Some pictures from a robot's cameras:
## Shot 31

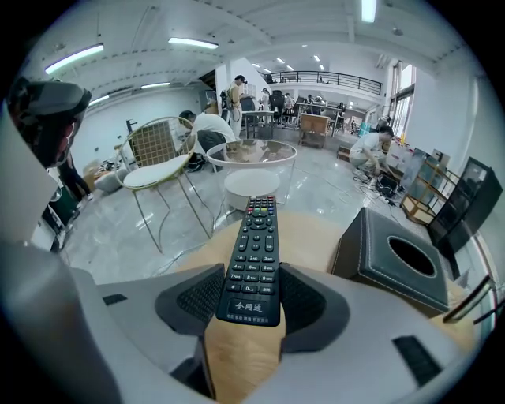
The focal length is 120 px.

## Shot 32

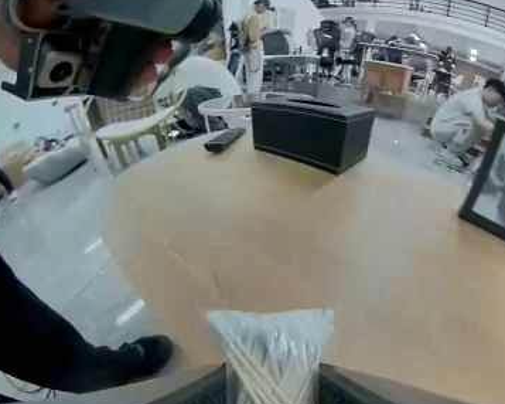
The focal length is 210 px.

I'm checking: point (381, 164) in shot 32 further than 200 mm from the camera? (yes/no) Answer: Yes
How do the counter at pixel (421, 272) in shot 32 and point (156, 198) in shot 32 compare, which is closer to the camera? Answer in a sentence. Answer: That would be the counter at pixel (421, 272) in shot 32.
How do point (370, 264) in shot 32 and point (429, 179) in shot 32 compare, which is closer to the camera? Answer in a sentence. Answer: Point (370, 264) in shot 32 is nearer.
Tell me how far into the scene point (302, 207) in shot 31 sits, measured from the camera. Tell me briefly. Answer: 995 mm or so.
